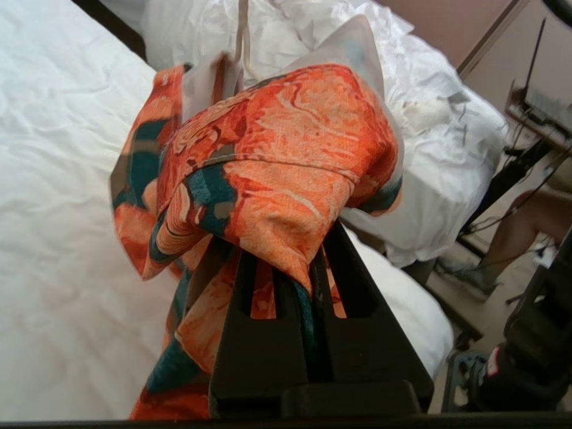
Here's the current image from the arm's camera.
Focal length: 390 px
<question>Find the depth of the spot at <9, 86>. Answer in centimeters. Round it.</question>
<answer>58 centimeters from the camera.</answer>
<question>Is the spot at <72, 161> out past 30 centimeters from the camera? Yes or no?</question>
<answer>Yes</answer>
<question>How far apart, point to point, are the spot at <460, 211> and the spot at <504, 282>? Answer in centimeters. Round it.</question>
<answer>The distance is about 95 centimeters.</answer>
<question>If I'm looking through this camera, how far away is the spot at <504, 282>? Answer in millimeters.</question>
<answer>Estimated at 1830 millimeters.</answer>
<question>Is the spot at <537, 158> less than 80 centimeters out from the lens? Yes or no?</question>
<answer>No</answer>
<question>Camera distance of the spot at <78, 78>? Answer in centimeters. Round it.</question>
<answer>It's 66 centimeters away.</answer>
